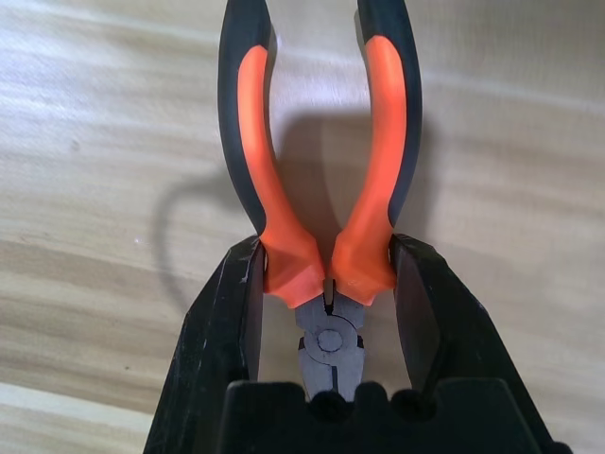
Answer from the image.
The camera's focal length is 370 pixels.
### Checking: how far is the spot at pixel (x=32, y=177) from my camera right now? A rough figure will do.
13 centimeters.

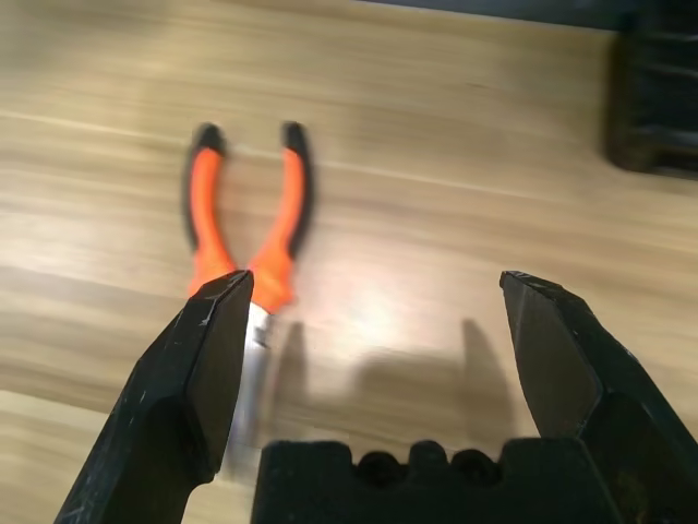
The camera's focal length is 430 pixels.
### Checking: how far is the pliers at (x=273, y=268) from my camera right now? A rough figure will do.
19 centimeters.

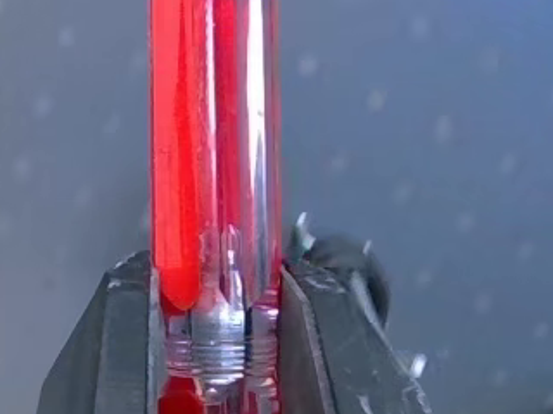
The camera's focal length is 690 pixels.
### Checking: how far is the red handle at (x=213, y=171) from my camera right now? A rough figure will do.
11 centimeters.

